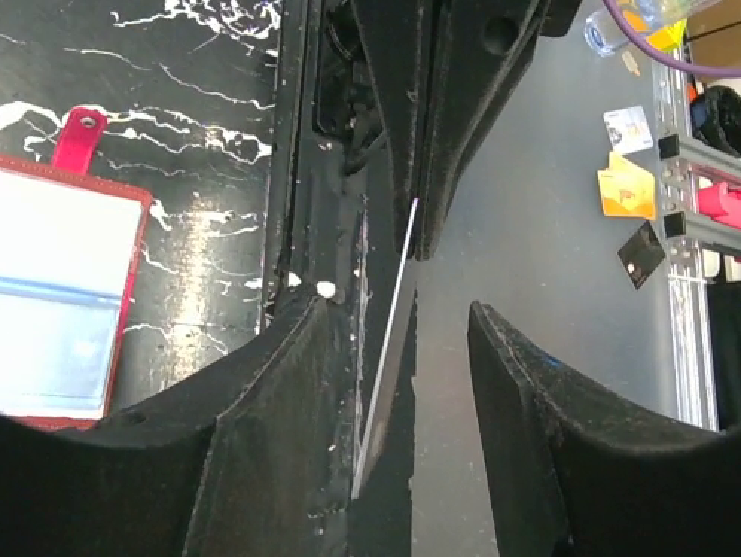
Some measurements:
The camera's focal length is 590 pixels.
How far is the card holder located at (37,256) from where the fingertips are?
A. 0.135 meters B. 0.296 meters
B. 0.296 meters
